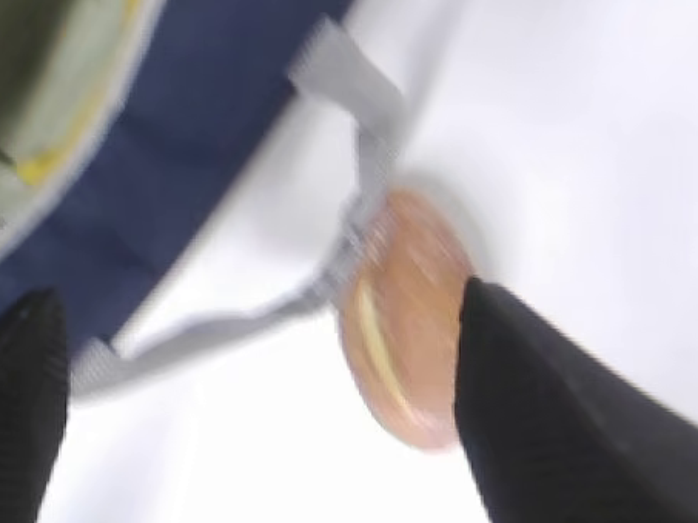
Give the horizontal offset in the image from the fingertips to the bread. I need it in cm. Format: JSON Count right as positive.
=> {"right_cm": 5.9}
How far must you still advance to be level with the bread, in cm? Format: JSON
=> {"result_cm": 15.8}
